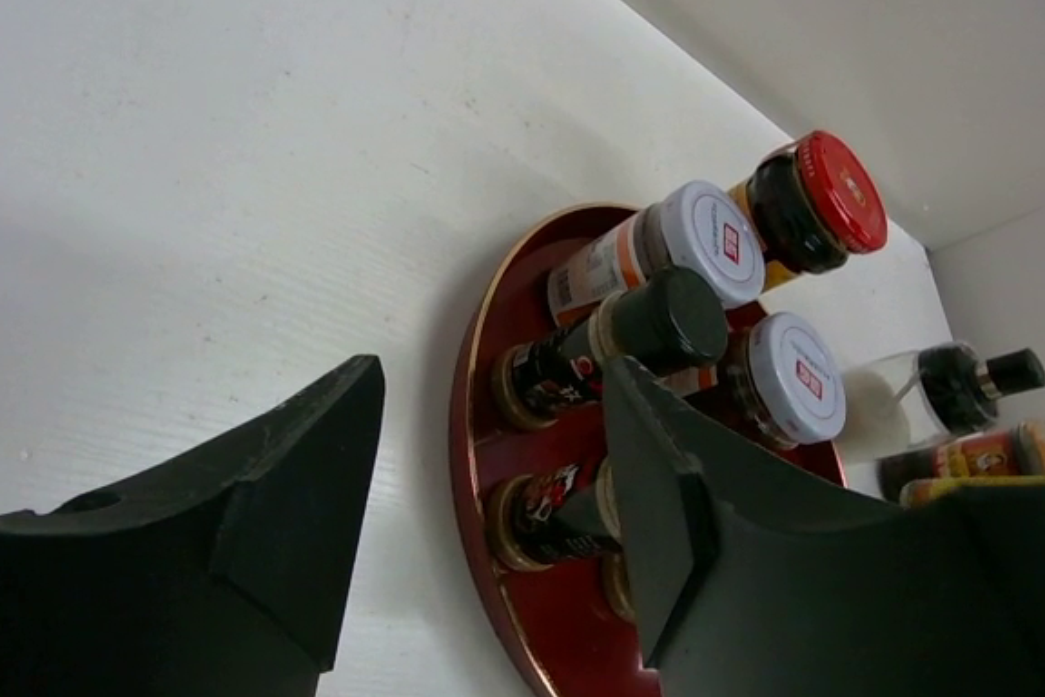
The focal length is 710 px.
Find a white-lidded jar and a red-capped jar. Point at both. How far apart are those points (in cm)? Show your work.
White-lidded jar: at (697, 229), depth ≈ 30.9 cm
Red-capped jar: at (810, 200), depth ≈ 32.6 cm
Difference in the image plane ≈ 5.9 cm
Depth difference = 32.6 − 30.9 = 1.7 cm
Total distance = √(difference in the image plane² + depth difference²) = √(5.9² + 1.7²) = 6.1 cm
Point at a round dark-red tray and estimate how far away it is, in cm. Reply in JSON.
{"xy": [576, 654], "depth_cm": 29.9}
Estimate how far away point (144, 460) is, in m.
0.225
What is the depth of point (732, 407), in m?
0.321
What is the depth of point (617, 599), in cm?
32.1
